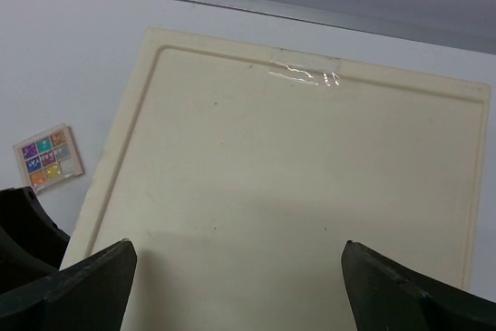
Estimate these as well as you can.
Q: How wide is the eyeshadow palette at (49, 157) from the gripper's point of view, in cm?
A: Just about 7.7 cm.
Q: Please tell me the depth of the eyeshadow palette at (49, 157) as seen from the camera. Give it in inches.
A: 17.1 in, roughly.
